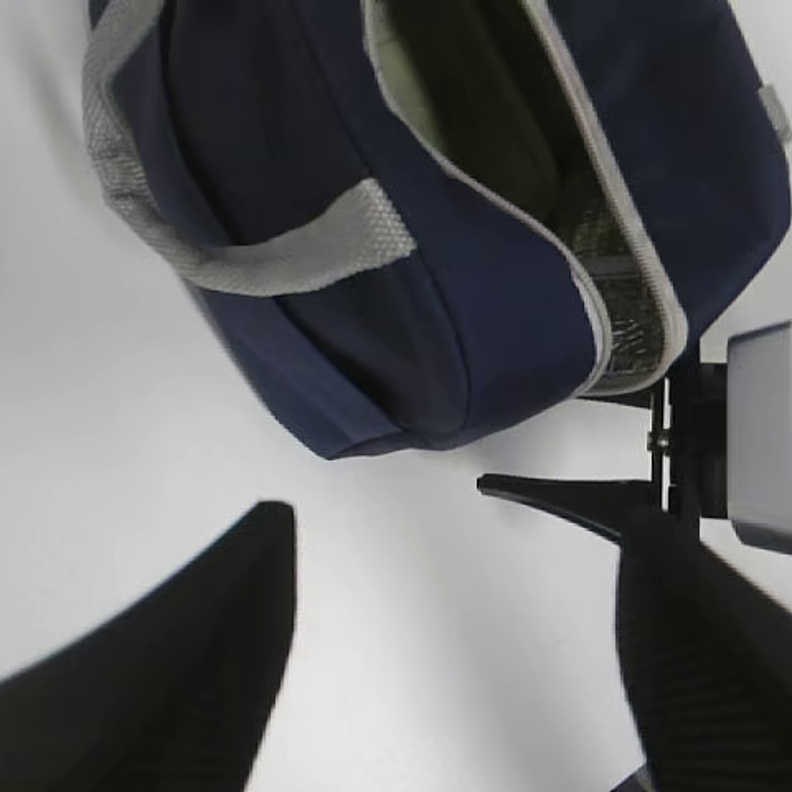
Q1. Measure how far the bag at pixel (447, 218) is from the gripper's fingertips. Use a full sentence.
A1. The gap from the gripper tips to the bag at pixel (447, 218) is around 9.0 centimeters.

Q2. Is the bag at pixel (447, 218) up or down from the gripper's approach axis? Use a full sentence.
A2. For pointing at the bag at pixel (447, 218), the required vertical shift in the end effector's frame is up.

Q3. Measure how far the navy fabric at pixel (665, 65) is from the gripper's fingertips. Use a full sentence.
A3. The gap from the gripper tips to the navy fabric at pixel (665, 65) is around 19.8 centimeters.

